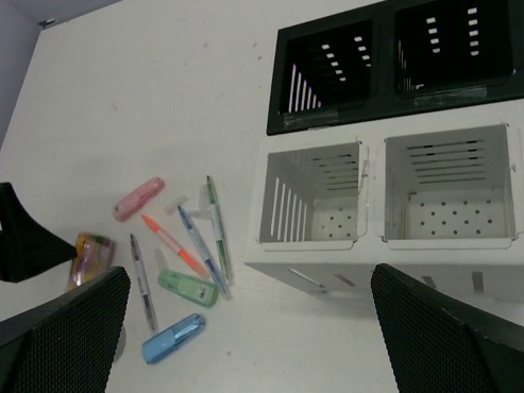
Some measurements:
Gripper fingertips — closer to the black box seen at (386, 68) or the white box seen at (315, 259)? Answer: The white box
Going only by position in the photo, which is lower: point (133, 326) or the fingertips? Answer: Point (133, 326)
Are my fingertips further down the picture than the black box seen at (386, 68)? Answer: Yes
